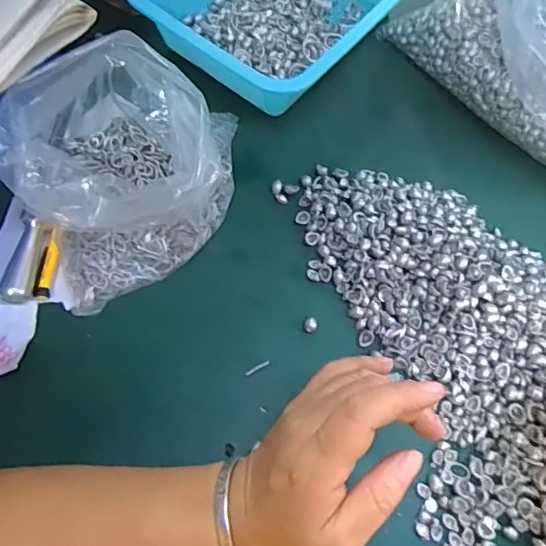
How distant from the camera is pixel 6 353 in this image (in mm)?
380

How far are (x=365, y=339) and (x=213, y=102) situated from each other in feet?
0.820

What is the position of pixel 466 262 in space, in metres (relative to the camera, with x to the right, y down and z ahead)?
(0.154, -0.011, 0.393)

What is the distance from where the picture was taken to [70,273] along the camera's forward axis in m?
0.397

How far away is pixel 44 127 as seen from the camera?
0.399 meters

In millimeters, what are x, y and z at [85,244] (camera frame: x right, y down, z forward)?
(-138, -25, 392)

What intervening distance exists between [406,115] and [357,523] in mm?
370

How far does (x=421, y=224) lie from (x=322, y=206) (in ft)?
0.276

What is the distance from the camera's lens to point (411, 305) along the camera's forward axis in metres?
0.401

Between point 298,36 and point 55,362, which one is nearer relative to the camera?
point 55,362

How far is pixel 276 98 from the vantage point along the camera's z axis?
440mm

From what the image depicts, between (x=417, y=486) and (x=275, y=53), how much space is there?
390 mm

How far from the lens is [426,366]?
15.06 inches

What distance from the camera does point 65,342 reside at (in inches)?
15.23

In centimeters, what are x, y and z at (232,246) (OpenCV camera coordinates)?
(-3.1, -2.5, 41.4)

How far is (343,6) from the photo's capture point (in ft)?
1.676

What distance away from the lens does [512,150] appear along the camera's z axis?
465 millimetres

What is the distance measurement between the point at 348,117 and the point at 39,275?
0.995 feet

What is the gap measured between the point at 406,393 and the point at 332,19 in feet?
1.356

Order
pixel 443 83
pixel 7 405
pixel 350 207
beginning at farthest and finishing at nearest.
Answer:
pixel 443 83, pixel 350 207, pixel 7 405

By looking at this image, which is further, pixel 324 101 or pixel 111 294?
pixel 324 101

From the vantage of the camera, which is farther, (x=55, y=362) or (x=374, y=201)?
(x=374, y=201)

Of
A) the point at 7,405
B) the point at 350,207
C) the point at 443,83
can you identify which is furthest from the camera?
the point at 443,83
